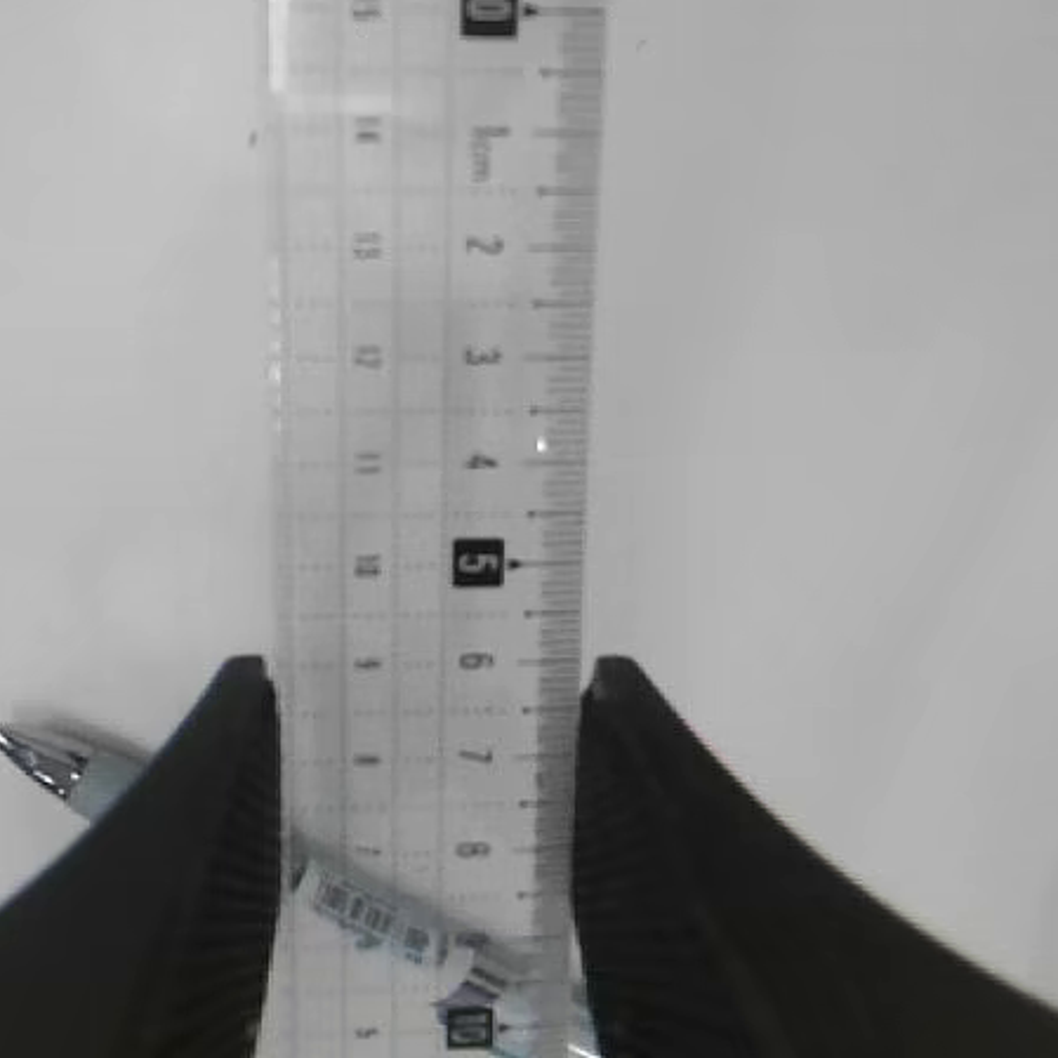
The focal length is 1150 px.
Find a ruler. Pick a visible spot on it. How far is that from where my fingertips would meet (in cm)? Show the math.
Where the fingertips would meet: at (423, 689), depth ≈ 12.1 cm
Ruler: at (437, 69), depth ≈ 10.3 cm
Forward = object depth − fingertip depth = 10.3 − 12.1 = -1.8 cm
Right of the fingertips ≈ 0.1 cm
Down from the fingertips ≈ -5.9 cm
Distance = √(forward² + right² + down²) = √((-1.8)² + 0.1² + (-5.9)²) = 6.2 cm
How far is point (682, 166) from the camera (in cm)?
18.9
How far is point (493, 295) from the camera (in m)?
0.109
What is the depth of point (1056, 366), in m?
0.195
